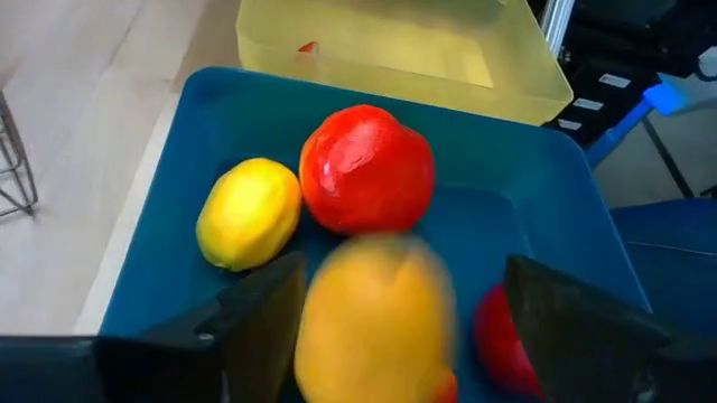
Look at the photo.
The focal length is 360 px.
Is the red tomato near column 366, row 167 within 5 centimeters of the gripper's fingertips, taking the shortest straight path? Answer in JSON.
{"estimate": false}

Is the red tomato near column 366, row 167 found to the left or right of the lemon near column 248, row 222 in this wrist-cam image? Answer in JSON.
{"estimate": "right"}

